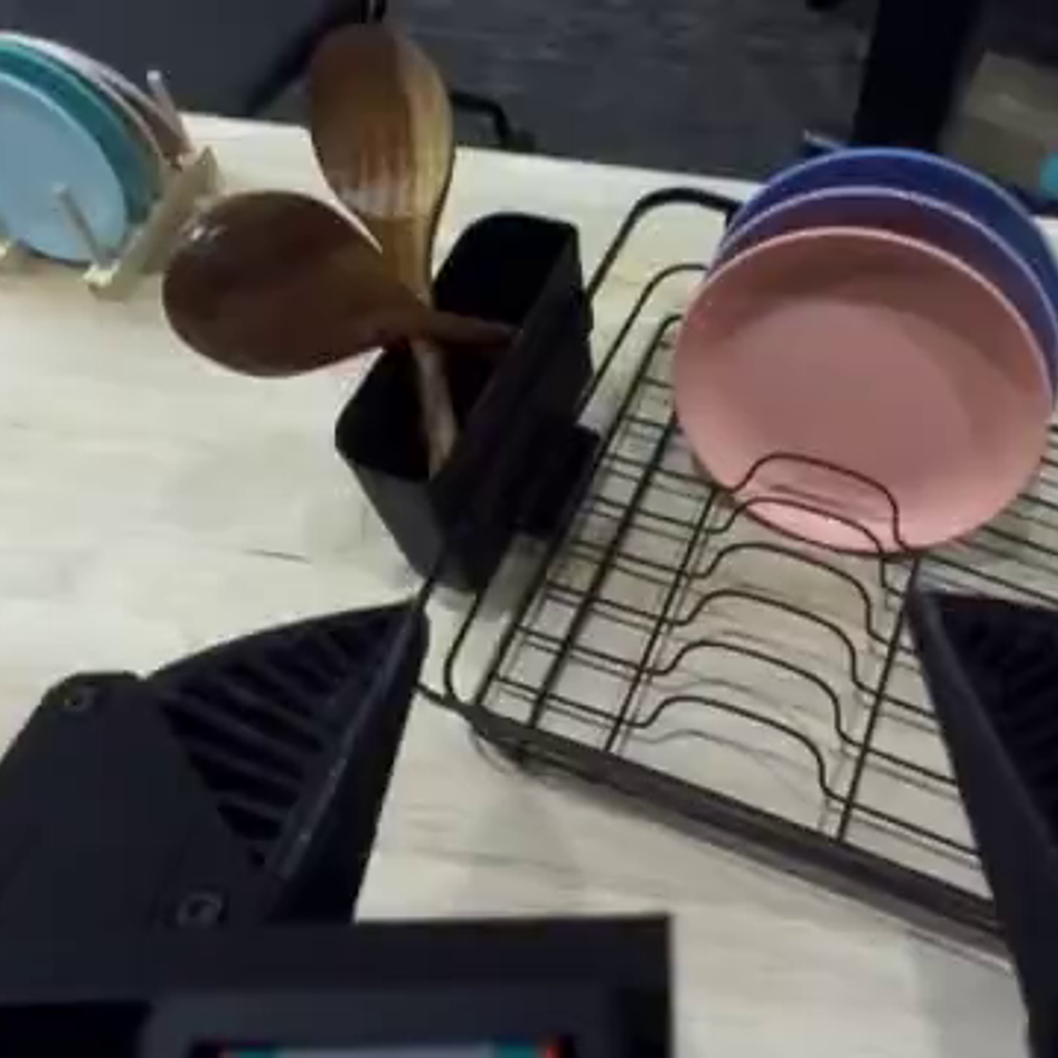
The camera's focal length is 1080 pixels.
the pink plate located at (859, 365) est. width: 17 cm
measured depth of the pink plate located at (859, 365): 50 cm
